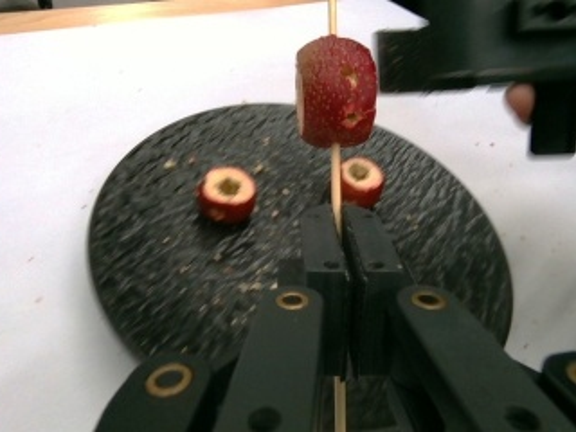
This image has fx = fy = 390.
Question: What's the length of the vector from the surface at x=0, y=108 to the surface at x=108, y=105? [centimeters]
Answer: approx. 6.4 cm

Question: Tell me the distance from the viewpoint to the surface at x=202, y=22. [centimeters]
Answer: approx. 39.7 cm

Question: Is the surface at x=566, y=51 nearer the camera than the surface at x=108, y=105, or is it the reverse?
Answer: the surface at x=566, y=51

